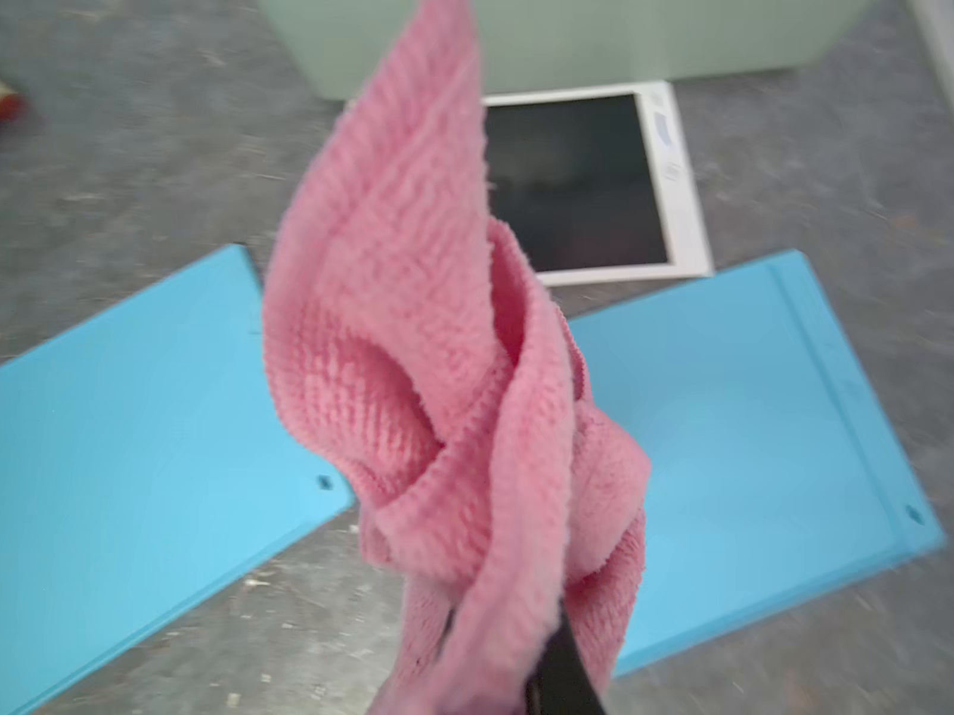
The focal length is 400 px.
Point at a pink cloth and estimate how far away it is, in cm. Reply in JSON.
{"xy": [425, 363], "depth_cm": 6.5}
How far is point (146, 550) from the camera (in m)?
0.24
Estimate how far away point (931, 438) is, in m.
0.26
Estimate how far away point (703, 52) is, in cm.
30.0
